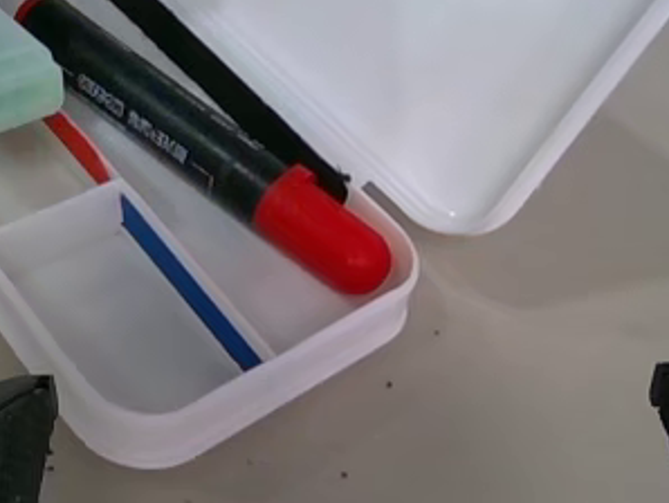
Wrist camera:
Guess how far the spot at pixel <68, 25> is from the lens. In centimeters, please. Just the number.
22.8
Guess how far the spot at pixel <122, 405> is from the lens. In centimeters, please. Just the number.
18.4
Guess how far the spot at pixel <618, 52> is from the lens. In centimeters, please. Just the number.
17.8
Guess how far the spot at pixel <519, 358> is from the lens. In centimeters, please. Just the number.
20.6
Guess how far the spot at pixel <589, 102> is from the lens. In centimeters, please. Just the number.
18.2
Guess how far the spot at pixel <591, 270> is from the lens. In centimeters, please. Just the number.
22.7
